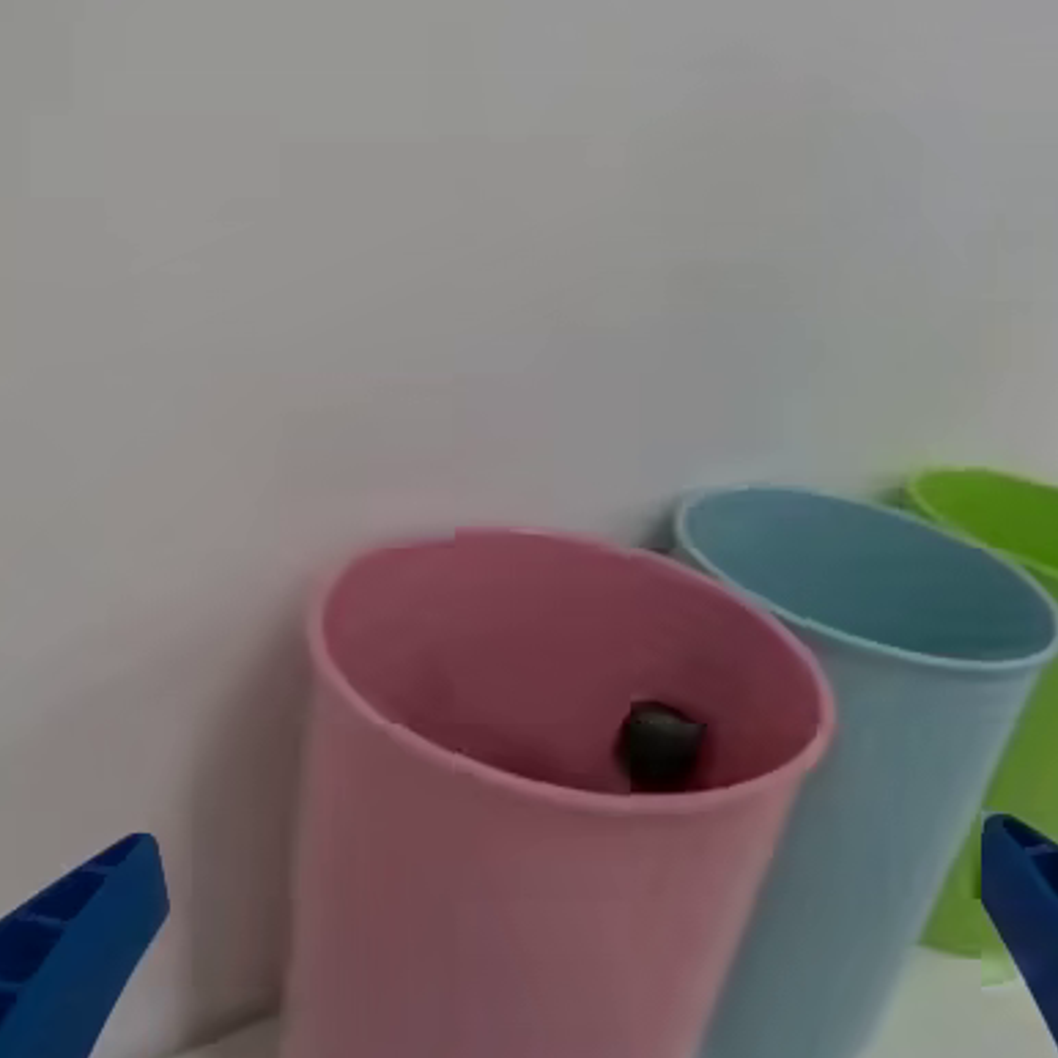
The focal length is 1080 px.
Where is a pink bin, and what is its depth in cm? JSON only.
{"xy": [516, 988], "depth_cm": 30.0}
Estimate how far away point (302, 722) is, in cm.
40.4
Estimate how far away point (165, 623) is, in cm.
35.2
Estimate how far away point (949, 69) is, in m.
0.479
